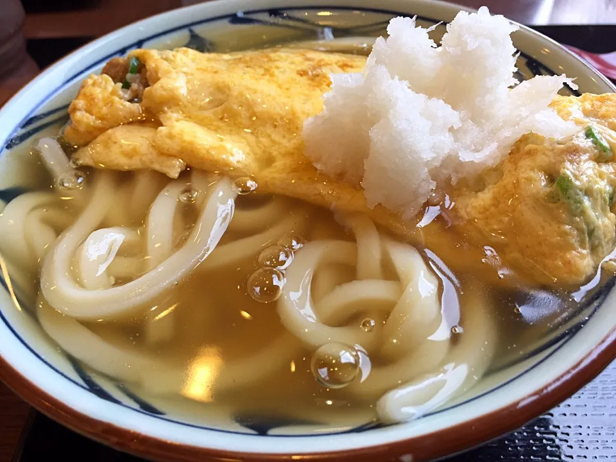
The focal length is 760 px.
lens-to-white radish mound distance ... 9 inches
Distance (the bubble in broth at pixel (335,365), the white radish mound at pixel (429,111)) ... 3 inches
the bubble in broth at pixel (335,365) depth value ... 8 inches
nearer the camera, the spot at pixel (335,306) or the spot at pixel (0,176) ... The spot at pixel (335,306)
